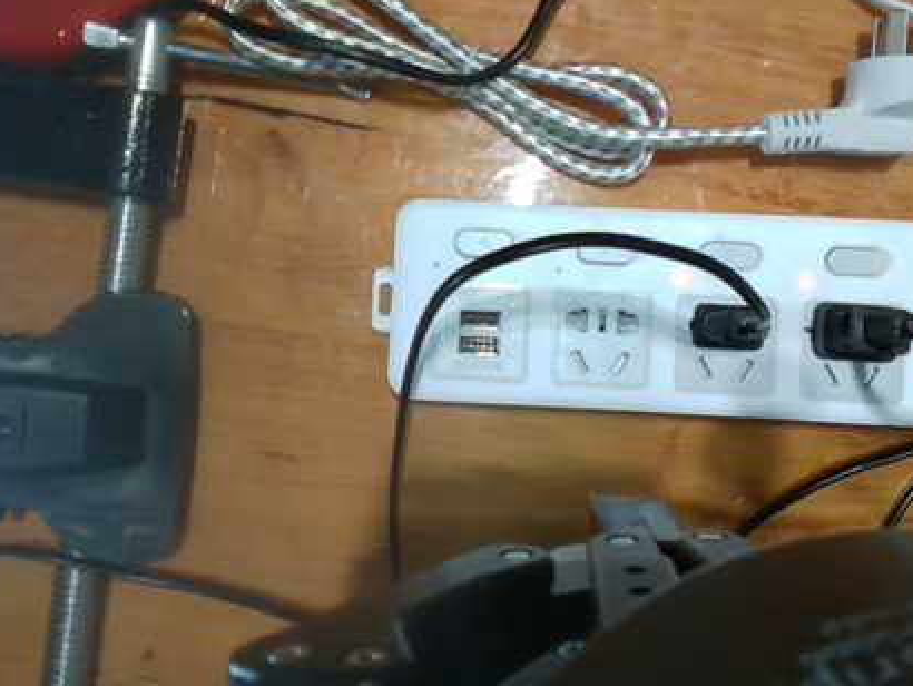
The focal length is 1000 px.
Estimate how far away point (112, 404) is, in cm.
34.1
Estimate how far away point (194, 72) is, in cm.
38.0
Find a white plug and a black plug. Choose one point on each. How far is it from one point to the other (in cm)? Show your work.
White plug: pixel (891, 114), depth ≈ 34.7 cm
Black plug: pixel (860, 330), depth ≈ 32.5 cm
Offset in the image plane ≈ 7.6 cm
Depth offset = 34.7 − 32.5 = 2.2 cm
Straight-line distance = √(offset in the image plane² + depth offset²) = √(7.6² + 2.2²) = 7.9 cm
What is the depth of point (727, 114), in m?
0.377
